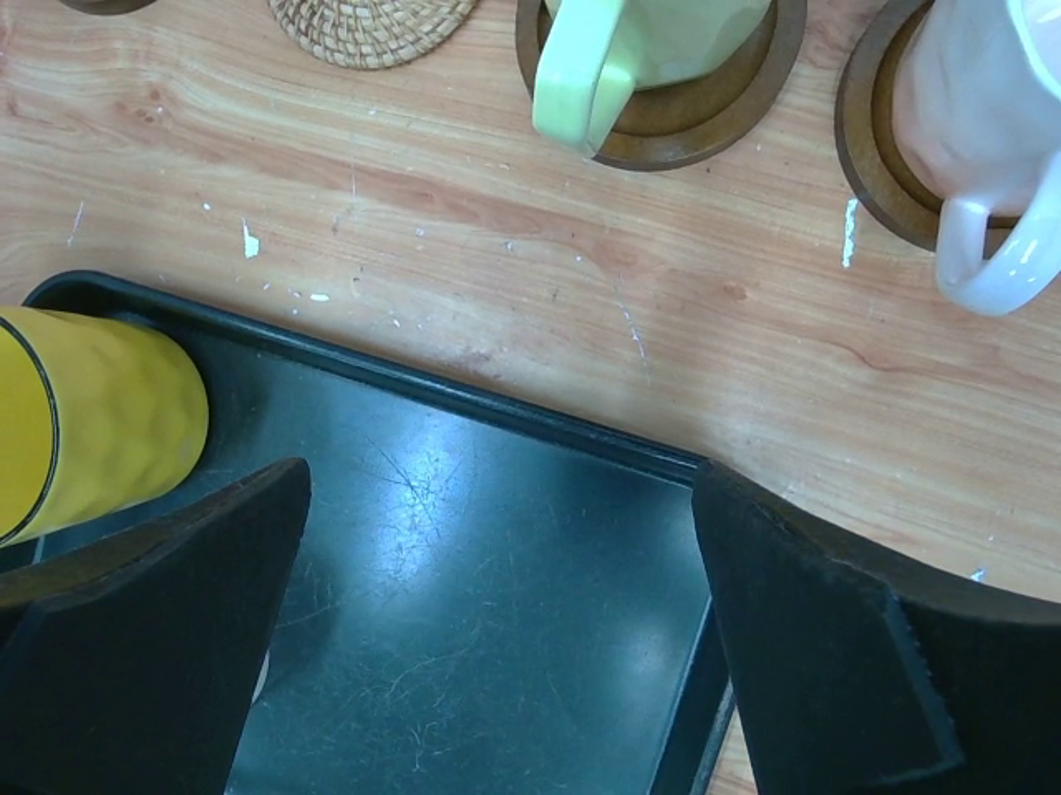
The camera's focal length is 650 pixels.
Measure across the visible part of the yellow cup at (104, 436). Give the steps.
True size ≈ 7.7 cm
Endpoints: (104, 320), (104, 514)
Apparent size = 514 − 320 = 194 px
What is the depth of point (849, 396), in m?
0.248
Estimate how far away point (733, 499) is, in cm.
12.3
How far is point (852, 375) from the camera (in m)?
0.247
